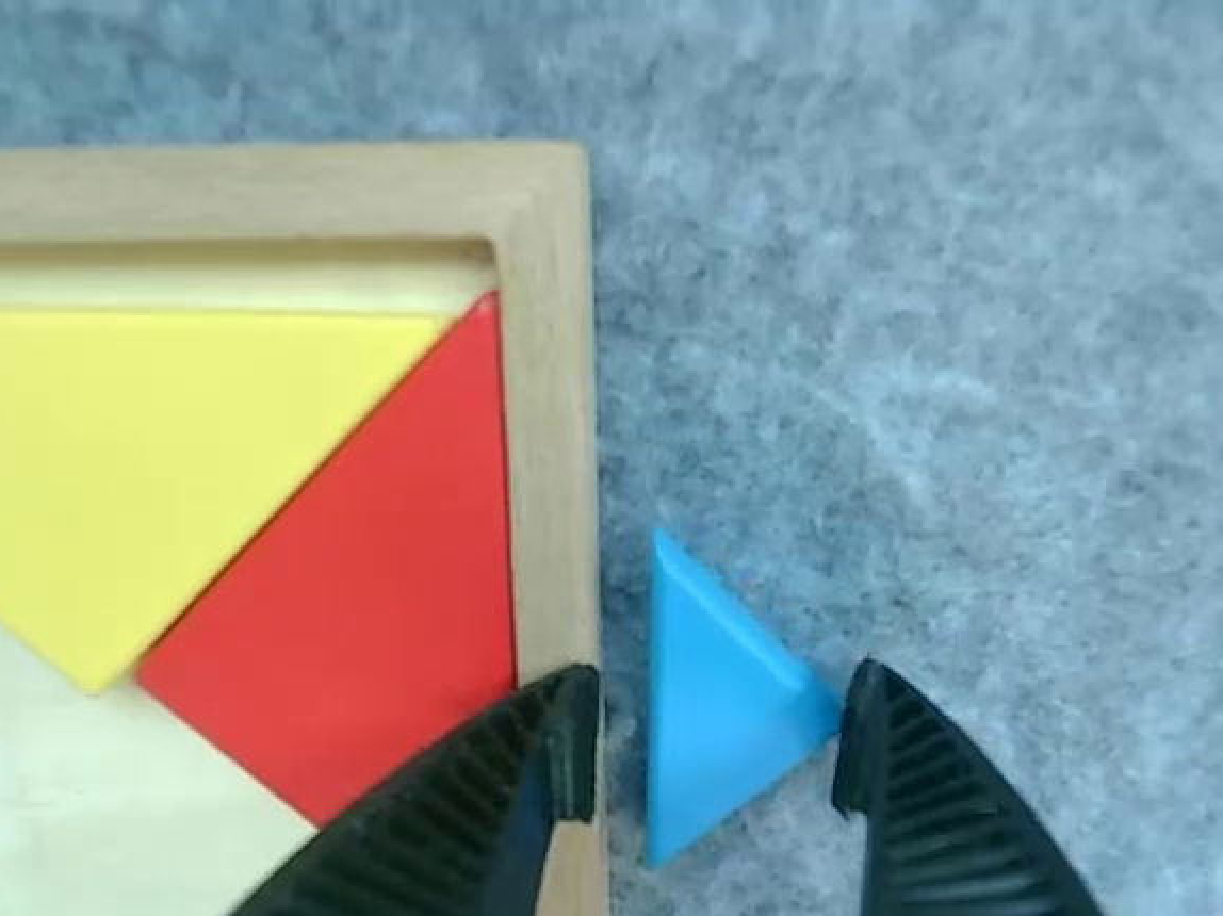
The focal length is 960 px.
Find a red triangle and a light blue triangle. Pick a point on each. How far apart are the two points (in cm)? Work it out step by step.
Red triangle: at (356, 629), depth: about 11.6 cm
Light blue triangle: at (740, 712), depth: about 11.8 cm
Difference across the image: about 4.7 cm
Depth difference = 11.8 - 11.6 = 0.2 cm
Total distance = sqrt(difference across the image^2 + depth difference^2) = sqrt(4.7^2 + 0.2^2) = 4.7 cm
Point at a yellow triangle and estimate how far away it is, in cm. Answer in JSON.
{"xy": [124, 446], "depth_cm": 11.0}
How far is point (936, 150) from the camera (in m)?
0.105
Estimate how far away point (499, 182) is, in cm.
10.0
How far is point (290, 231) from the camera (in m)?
0.102
